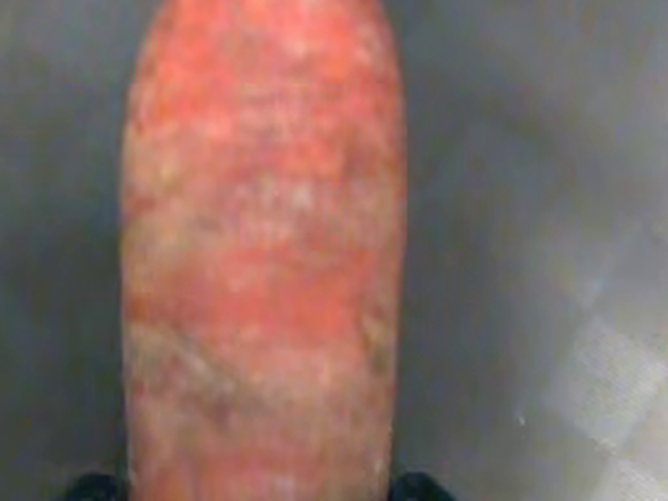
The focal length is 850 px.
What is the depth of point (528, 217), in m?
0.101
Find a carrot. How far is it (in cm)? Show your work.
Pixel: (267, 165)
Edges: (126, 318), (395, 318)
Size in the image = 395 - 126 = 269 px
Actual size ~ 2.6 cm
Distance = focal length * actual size / size in the image = 850 * 2.6 / 269 = 8.2 cm
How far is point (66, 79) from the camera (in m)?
0.098
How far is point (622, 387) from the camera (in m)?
0.101
